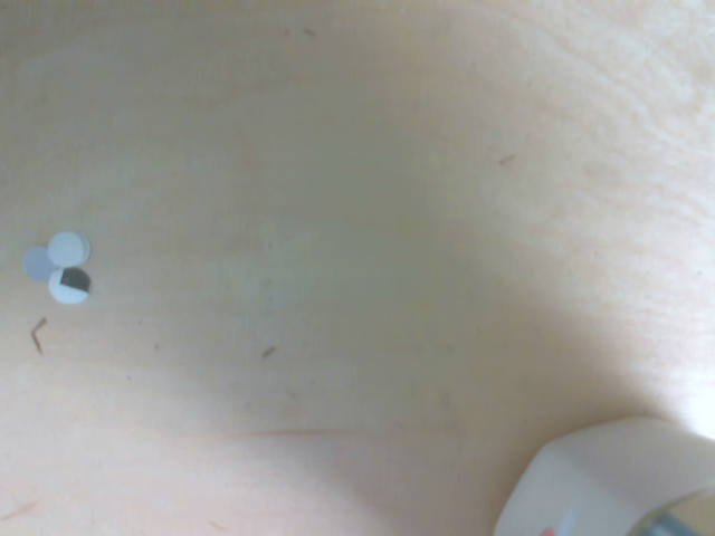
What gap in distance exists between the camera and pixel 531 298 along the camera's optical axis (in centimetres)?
15.6

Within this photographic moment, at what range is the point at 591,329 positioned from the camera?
158 mm

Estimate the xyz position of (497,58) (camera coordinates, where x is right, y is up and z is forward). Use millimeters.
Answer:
(31, 47, 151)

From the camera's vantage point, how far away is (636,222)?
15.6 centimetres

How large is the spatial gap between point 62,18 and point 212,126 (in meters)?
0.038

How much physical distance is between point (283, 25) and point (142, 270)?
0.204ft

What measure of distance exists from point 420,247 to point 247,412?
0.179ft

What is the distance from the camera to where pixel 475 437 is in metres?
0.159

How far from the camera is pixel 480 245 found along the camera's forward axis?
15.4cm

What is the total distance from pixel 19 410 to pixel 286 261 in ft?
0.223

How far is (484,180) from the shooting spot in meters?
0.153

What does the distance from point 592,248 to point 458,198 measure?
0.033 m

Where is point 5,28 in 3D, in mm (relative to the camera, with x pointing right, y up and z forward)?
(-75, 51, 145)

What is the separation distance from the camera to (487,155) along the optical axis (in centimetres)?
15.3

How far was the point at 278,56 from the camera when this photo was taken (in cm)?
14.8

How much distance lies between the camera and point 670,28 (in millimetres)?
152

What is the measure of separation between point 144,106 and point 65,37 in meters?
0.021

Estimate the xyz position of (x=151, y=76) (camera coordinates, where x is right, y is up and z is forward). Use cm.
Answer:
(-4.4, 4.2, 14.7)
